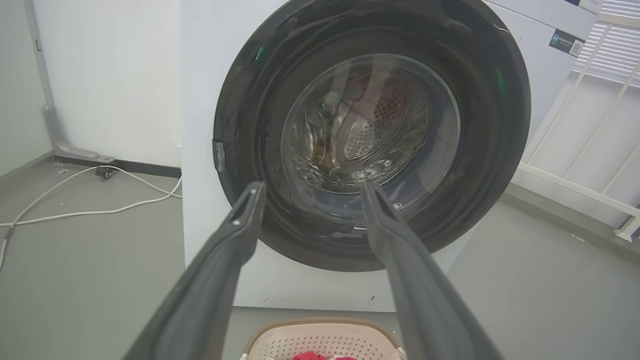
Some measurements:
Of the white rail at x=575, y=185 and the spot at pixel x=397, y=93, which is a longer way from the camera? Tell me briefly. The more distant is the white rail at x=575, y=185.
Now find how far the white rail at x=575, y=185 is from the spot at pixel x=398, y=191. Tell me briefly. Somewhere around 1.534 m.
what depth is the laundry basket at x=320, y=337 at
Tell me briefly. The laundry basket at x=320, y=337 sits about 0.495 m away.
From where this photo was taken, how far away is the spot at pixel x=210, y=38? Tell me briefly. I'd estimate 0.327 m.
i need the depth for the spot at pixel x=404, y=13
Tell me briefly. Approximately 0.314 m.
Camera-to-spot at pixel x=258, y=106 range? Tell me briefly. About 0.359 m.
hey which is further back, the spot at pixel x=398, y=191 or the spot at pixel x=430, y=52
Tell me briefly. The spot at pixel x=398, y=191, it's more distant.
